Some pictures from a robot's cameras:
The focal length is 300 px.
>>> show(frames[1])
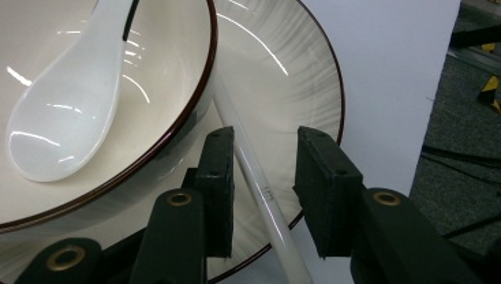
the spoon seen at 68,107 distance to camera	116 mm
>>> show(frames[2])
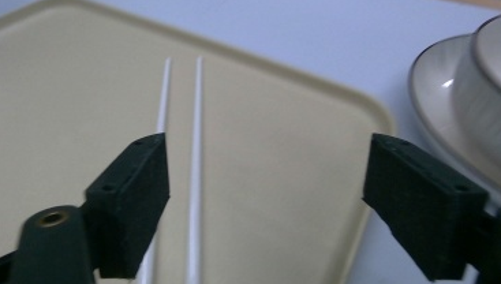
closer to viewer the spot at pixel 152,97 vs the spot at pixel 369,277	The spot at pixel 369,277
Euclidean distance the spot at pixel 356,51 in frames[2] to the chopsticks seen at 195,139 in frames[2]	173 mm
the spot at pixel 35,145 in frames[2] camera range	194 mm
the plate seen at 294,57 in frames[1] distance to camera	155 mm
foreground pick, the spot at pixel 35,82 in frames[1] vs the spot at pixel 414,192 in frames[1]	The spot at pixel 35,82 in frames[1]
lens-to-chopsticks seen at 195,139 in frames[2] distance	198 mm
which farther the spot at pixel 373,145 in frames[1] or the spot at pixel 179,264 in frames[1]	The spot at pixel 373,145 in frames[1]
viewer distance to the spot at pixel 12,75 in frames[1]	122 mm
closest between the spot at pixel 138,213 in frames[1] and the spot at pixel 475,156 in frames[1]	The spot at pixel 138,213 in frames[1]
